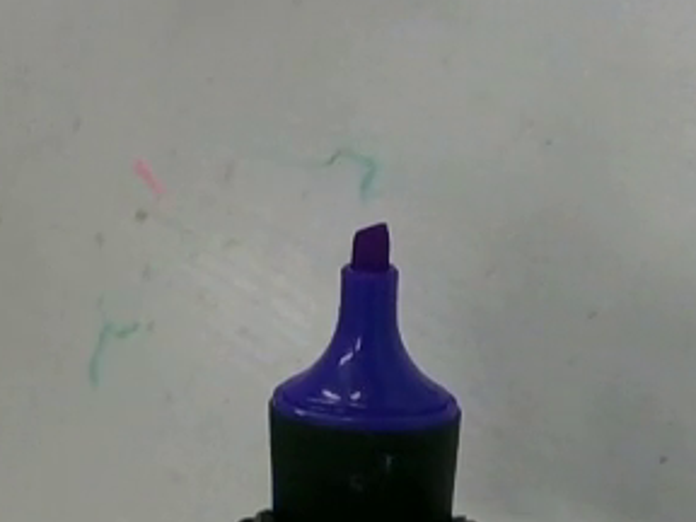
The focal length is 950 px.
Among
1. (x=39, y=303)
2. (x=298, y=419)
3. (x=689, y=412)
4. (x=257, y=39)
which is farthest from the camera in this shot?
(x=39, y=303)

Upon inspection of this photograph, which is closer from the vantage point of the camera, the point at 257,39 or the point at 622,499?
the point at 622,499

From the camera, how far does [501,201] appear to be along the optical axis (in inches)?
9.29

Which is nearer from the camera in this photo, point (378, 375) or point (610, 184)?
point (378, 375)

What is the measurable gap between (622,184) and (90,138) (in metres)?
0.15

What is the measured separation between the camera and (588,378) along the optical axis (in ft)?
0.75

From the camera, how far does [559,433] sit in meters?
0.23

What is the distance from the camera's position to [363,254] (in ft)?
0.43

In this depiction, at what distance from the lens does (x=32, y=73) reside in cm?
28.2

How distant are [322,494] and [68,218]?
17.3 centimetres

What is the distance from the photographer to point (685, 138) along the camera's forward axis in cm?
22.1

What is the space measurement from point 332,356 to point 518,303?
0.364 ft

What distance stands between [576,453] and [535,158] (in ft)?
0.24

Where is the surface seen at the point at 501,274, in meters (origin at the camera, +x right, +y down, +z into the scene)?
(0.038, 0.004, 0.236)

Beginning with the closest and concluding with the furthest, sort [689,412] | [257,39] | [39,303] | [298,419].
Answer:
[298,419] < [689,412] < [257,39] < [39,303]

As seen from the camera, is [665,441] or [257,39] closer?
[665,441]

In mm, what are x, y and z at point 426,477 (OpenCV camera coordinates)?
(11, 31, 132)

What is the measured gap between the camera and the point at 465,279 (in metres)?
0.24

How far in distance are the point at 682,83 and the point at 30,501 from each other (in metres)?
0.22

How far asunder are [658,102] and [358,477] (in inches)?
5.28

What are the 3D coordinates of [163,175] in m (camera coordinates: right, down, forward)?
(-0.051, -0.023, 0.269)

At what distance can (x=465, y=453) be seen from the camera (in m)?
0.24

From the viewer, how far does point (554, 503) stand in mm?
233
